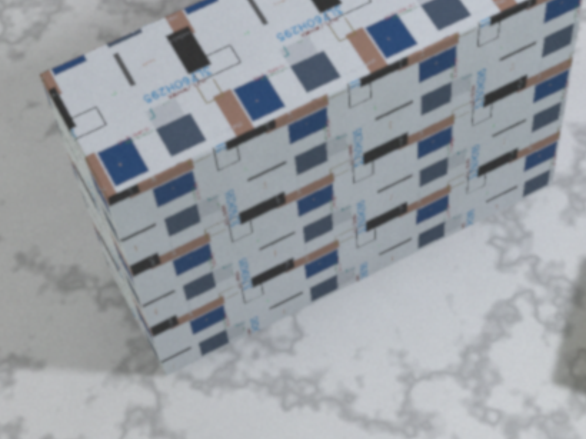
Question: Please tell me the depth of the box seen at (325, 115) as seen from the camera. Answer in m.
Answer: 0.600

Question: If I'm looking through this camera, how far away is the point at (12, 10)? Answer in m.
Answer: 0.825

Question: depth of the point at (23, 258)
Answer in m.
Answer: 0.751

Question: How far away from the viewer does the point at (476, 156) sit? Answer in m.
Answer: 0.689

